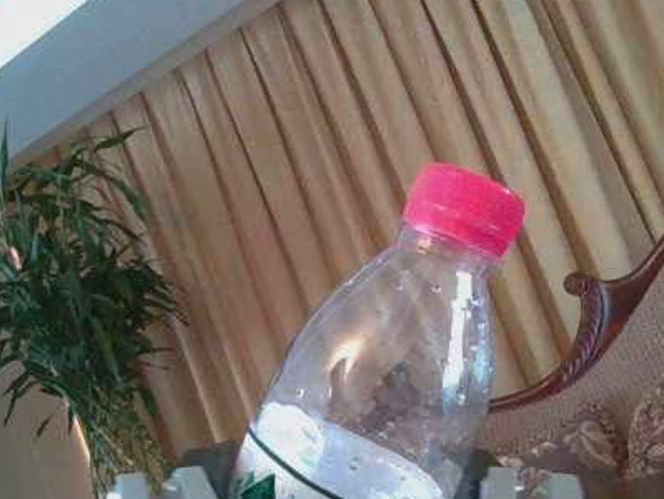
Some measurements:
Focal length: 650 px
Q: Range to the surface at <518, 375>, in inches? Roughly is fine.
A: approximately 91 inches
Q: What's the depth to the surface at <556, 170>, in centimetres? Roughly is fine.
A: approximately 225 centimetres
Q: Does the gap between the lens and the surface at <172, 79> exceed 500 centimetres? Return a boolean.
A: false
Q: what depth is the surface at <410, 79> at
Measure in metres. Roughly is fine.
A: approximately 2.46 metres
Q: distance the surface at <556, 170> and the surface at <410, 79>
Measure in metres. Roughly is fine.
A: approximately 0.63 metres
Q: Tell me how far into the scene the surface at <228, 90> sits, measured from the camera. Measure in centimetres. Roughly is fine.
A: approximately 273 centimetres
